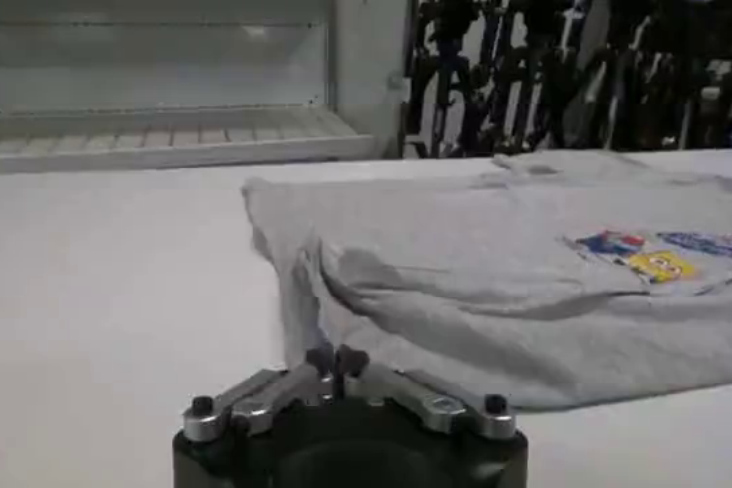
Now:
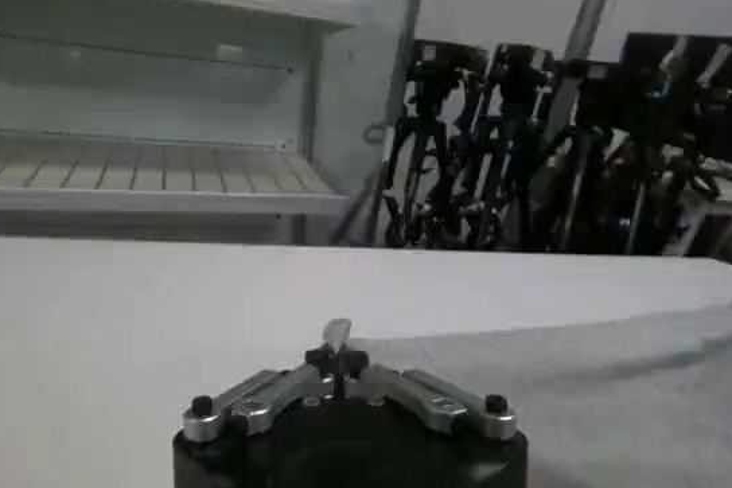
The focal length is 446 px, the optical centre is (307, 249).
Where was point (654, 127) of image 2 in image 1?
[698, 41]
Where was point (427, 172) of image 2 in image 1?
[452, 106]
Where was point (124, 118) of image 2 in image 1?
[160, 90]
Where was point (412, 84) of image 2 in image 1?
[431, 22]
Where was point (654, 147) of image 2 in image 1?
[700, 61]
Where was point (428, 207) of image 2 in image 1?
[458, 146]
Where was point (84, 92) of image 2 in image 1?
[121, 68]
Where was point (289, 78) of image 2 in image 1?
[310, 33]
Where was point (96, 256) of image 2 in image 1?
[147, 178]
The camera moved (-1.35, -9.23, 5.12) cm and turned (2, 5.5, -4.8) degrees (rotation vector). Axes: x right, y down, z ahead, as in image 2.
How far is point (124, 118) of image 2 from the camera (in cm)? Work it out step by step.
Same point in image 1: (160, 90)
Lens distortion: small
With the camera's turn undone = (160, 90) rotated by (-2, -5.5, 4.8) degrees = (127, 88)
Parallax in y = 88 - 118 = -30 px
Pixels from centre = 88 - 249 = -161 px
Depth = (focal length * move down - pixels from centre * move ahead) / parallax = (446 * (-9.23) - (-161) * 5.12) / (-30) = (-4116.58 - (-824.32)) / (-30) = -3292.26 / (-30) = 109.7 cm
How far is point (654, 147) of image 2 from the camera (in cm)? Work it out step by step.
Same point in image 1: (700, 61)
Lens distortion: small
With the camera's turn undone = (700, 61) rotated by (-2, -5.5, 4.8) degrees = (638, 121)
Parallax in y = 121 - 147 = -26 px
Pixels from centre = 121 - 249 = -128 px
Depth = (focal length * move down - pixels from centre * move ahead) / parallax = (446 * (-9.23) - (-128) * 5.12) / (-26) = (-4116.58 - (-655.36)) / (-26) = -3461.22 / (-26) = 133.1 cm
